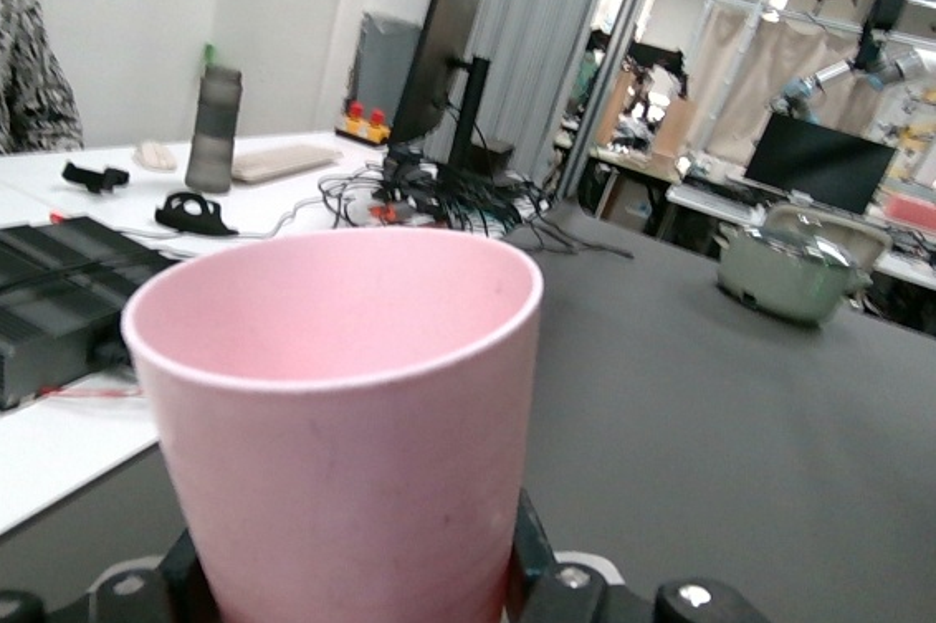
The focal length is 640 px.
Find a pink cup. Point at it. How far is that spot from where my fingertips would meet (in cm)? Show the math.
Where the fingertips would meet: at (372, 544), depth ≈ 16.4 cm
Pink cup: at (409, 412), depth ≈ 9.1 cm
Ahead = object depth - fingertip depth = 9.1 - 16.4 = -7.3 cm
Right of the fingertips ≈ 1.0 cm
Down from the fingertips ≈ -4.7 cm
Straight-line distance = √(ahead² + right² + down²) = √((-7.3)² + 1.0² + (-4.7)²) = 8.7 cm
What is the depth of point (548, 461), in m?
0.636
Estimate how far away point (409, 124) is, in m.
1.198
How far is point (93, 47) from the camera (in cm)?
223.5
